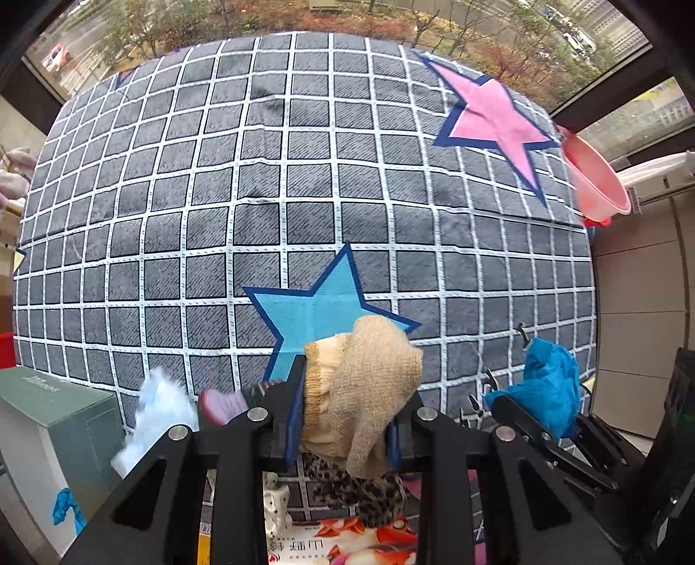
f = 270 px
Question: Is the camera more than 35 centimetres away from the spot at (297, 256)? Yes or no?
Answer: No.

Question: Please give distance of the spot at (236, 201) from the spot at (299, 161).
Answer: Approx. 8 centimetres.

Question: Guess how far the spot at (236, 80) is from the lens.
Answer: Approx. 23 centimetres.

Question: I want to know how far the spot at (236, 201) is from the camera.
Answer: Approx. 23 centimetres.

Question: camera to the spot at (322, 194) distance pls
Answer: Approx. 25 centimetres.

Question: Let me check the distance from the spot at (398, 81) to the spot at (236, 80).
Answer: Approx. 21 centimetres.

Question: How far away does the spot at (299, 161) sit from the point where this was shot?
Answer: Approx. 25 centimetres.

